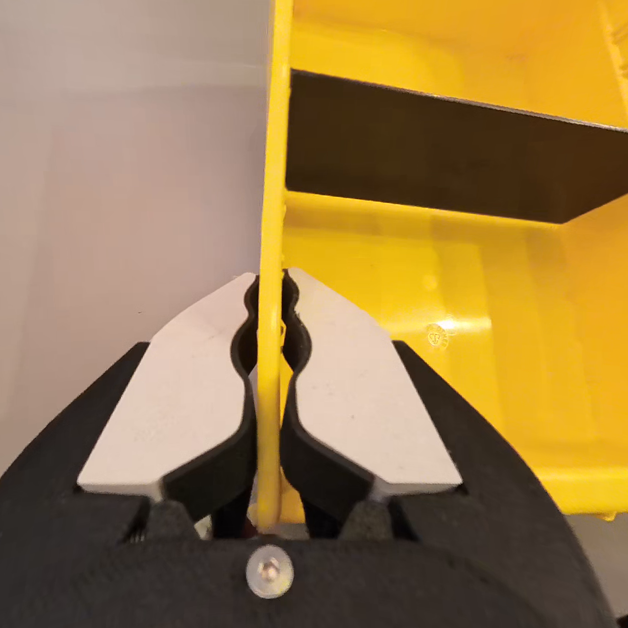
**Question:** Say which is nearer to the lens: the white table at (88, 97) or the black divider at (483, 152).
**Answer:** The black divider.

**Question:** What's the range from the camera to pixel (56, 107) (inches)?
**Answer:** 10.0 inches.

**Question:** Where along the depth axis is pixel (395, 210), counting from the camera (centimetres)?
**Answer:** 22.2 centimetres.

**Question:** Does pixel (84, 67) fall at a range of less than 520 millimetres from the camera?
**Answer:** Yes.

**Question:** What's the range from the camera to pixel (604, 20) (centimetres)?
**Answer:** 24.0 centimetres.

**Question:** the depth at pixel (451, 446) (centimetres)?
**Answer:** 7.3 centimetres.

